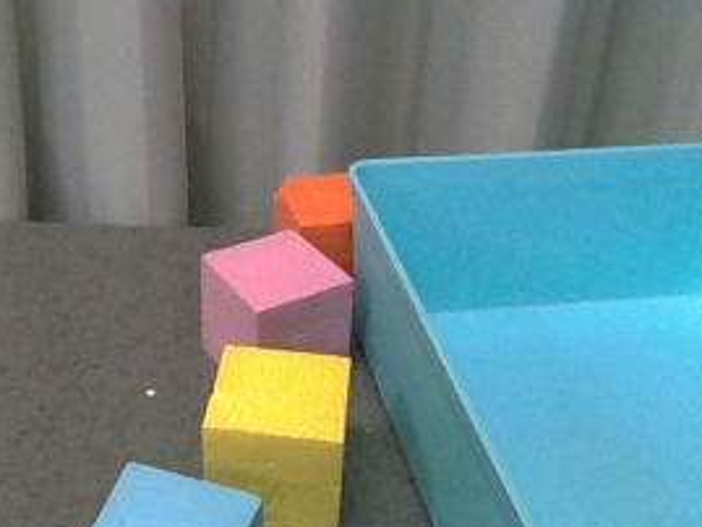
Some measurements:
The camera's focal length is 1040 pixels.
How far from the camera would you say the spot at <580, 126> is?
766 mm
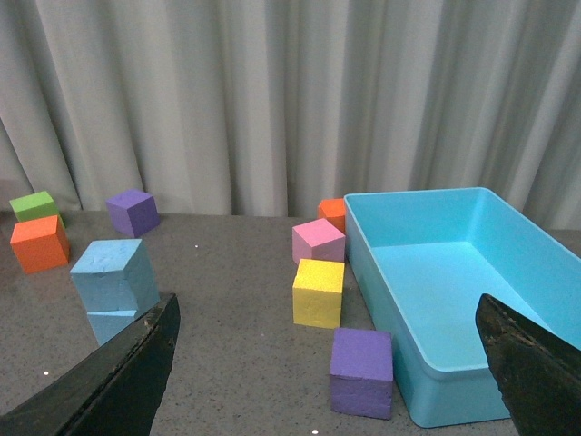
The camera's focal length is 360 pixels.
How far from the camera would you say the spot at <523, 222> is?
490 mm
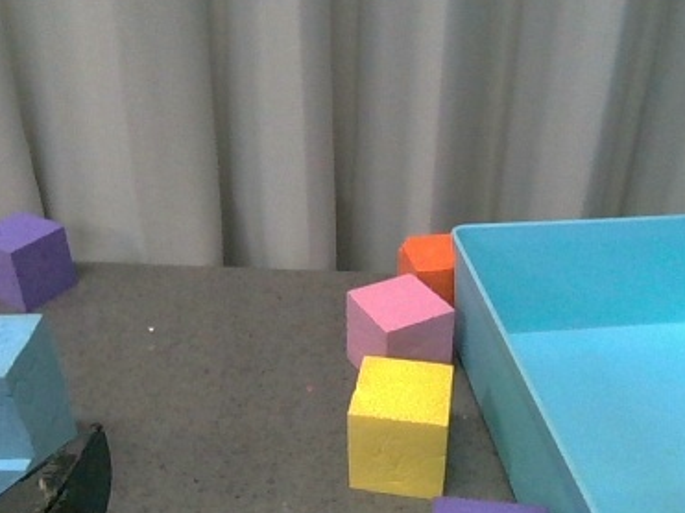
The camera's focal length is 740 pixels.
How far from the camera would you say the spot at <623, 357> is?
575 mm
